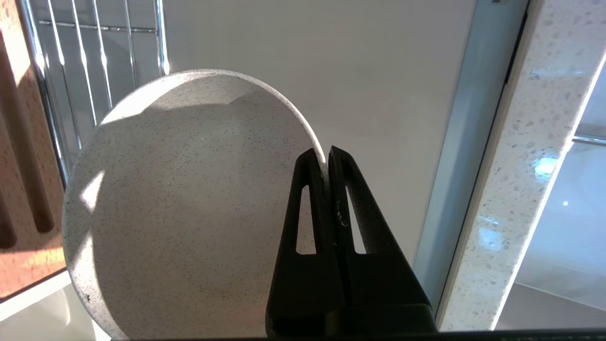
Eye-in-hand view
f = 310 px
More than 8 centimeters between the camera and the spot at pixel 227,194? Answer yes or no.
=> yes
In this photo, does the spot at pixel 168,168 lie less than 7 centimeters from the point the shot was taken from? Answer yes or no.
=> no
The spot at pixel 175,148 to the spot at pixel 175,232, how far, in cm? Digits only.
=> 4.8
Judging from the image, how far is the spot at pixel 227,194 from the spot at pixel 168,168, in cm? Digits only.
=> 3.6
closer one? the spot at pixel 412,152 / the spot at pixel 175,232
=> spot at pixel 175,232
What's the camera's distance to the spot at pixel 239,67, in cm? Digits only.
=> 30.4
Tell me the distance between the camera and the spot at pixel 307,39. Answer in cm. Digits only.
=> 27.4
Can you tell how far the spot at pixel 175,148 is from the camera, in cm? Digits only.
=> 17.0
